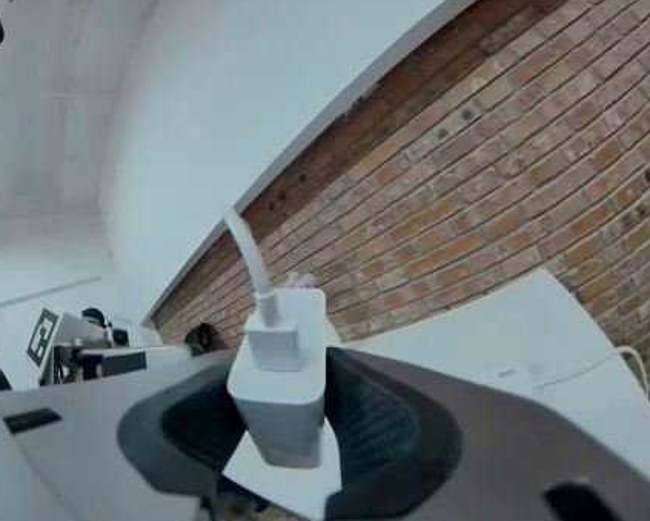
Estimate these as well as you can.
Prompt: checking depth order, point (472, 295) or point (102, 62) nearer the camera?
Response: point (472, 295)

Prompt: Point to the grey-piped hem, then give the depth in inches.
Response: Not in this picture

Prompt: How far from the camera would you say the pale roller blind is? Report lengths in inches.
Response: No pale roller blind visible

